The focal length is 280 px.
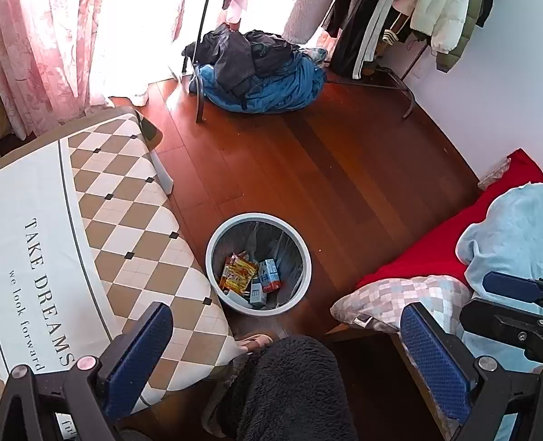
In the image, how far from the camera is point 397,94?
177.7 centimetres

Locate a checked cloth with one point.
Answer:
[55,233]

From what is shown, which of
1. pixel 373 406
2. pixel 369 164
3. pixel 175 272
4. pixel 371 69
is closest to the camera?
pixel 175 272

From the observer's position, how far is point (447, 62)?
41.17 inches

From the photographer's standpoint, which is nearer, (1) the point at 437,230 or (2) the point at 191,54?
(1) the point at 437,230

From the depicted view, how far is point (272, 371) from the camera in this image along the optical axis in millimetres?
353

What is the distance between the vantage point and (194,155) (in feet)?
3.457

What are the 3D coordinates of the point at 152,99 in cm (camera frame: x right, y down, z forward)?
(-56.6, -57.0, 114.5)

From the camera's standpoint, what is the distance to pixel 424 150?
5.015ft

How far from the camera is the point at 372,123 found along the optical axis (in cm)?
147.9

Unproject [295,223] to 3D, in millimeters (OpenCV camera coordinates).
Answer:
(89, 10, 1031)

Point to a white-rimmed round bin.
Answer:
(258,218)

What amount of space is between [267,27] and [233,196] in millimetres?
913

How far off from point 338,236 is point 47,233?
94.2 centimetres

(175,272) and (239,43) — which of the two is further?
(239,43)

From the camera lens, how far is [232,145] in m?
1.125

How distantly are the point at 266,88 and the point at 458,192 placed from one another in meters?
1.288

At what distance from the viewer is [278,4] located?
1.103 meters

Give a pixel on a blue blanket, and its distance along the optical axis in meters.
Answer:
[523, 233], 0.431 meters

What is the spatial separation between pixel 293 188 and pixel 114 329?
2.855ft
